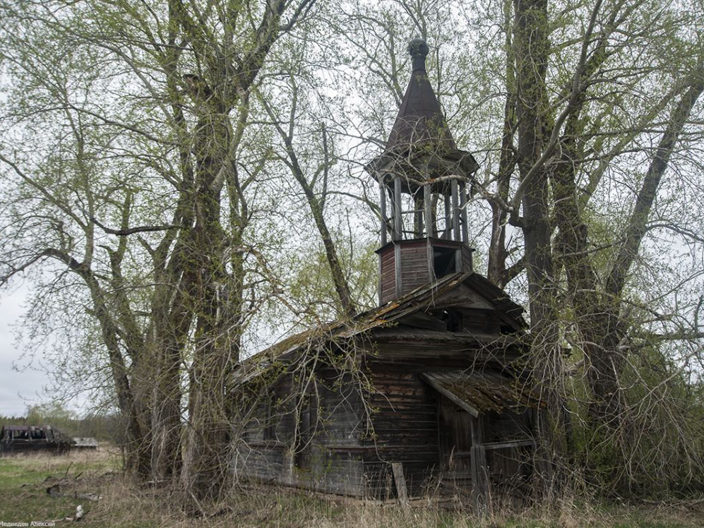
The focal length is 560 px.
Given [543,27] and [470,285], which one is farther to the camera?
[470,285]

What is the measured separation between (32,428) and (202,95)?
115ft

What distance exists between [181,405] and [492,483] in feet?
20.5

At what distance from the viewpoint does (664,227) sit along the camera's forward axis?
9.65m

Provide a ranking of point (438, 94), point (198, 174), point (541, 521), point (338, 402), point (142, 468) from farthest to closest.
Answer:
point (438, 94)
point (142, 468)
point (338, 402)
point (198, 174)
point (541, 521)

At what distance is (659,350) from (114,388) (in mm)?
10245

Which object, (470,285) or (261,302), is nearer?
(261,302)

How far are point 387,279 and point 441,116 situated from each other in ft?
15.7

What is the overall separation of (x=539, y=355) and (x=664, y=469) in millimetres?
3615

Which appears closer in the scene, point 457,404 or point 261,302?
point 261,302

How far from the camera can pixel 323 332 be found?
8614mm

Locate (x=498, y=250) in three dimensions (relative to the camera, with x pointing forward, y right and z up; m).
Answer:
(17.00, 4.48, 0.40)

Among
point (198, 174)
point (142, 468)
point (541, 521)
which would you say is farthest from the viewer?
point (142, 468)

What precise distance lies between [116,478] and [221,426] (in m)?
5.94

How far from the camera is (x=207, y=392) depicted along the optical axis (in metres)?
8.36

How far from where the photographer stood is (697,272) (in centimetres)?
882

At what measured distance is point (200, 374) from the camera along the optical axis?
27.5ft

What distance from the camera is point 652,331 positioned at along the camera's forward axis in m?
9.37

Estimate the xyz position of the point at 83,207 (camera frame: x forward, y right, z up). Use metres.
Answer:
(10.68, -5.13, 1.07)

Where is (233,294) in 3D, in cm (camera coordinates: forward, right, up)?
(903, -192, -50)

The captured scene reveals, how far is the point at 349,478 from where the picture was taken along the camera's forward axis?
11.4m

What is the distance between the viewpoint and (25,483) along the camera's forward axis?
16159 mm

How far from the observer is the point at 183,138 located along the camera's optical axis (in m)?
9.88
